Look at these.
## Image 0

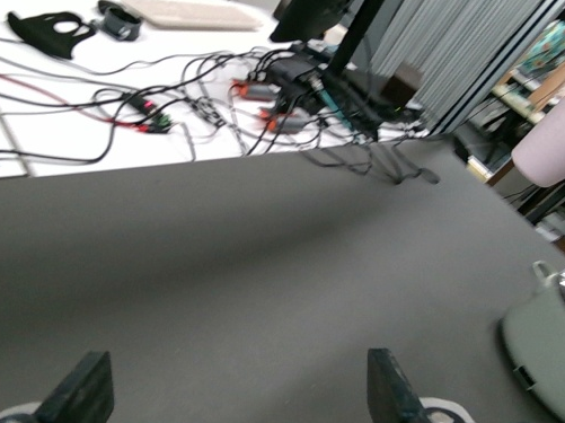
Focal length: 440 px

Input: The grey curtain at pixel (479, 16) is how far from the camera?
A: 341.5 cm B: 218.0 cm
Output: B
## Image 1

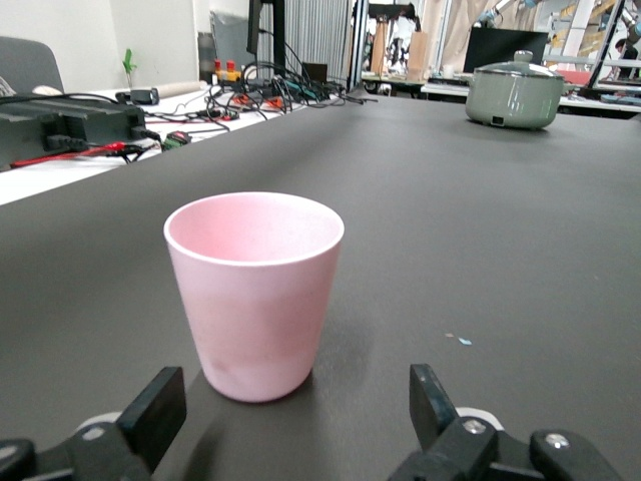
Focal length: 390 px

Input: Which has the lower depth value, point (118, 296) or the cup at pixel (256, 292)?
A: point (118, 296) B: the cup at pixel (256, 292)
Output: B
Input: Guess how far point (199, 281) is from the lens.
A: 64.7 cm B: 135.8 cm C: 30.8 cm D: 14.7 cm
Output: D
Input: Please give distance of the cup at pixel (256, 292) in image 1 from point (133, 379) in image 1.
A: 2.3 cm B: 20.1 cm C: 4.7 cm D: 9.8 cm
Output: D
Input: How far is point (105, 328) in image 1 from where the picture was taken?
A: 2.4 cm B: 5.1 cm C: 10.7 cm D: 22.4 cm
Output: D
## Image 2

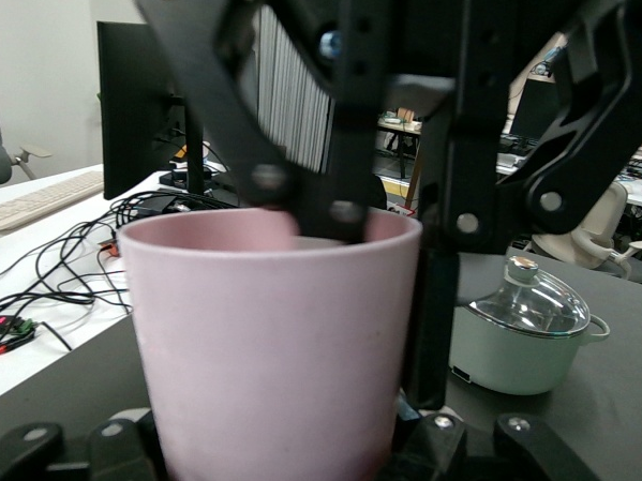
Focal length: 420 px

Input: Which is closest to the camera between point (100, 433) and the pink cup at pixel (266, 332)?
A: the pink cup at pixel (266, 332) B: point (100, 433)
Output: A
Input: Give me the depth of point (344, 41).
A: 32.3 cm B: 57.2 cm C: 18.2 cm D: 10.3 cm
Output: D
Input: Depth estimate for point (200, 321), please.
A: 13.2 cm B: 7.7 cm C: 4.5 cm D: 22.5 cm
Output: B
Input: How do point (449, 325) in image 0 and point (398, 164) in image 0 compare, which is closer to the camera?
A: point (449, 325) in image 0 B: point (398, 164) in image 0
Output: A
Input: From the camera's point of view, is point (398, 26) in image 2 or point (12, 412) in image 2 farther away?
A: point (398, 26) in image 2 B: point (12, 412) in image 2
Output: B
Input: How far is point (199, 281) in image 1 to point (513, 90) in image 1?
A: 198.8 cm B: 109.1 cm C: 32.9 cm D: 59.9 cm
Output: B
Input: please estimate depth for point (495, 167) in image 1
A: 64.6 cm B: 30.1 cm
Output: A
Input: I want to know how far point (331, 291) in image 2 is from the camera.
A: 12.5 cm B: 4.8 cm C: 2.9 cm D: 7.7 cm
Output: D
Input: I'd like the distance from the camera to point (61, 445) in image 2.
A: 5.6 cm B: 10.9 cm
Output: B
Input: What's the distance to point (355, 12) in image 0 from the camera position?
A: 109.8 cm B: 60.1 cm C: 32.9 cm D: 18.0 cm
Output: A
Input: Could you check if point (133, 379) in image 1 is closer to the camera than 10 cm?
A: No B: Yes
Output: A
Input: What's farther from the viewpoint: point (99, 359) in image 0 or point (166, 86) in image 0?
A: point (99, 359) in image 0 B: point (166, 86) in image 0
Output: B
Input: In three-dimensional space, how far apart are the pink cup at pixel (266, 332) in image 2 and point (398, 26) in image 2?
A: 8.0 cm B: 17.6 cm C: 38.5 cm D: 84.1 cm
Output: A
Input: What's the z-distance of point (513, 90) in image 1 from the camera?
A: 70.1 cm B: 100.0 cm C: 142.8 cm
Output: B
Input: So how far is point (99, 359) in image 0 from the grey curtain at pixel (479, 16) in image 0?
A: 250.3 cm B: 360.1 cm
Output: A
